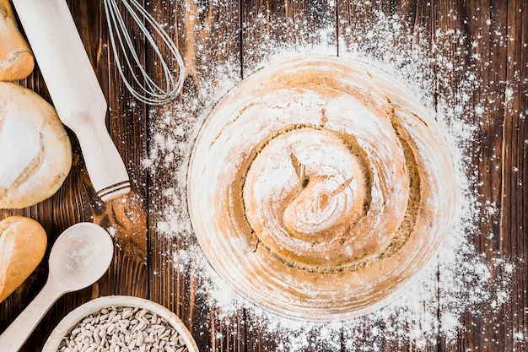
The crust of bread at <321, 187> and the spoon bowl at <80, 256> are 11.1in apart.
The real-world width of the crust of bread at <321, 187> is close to 9.7in.
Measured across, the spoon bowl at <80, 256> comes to 2.4in.
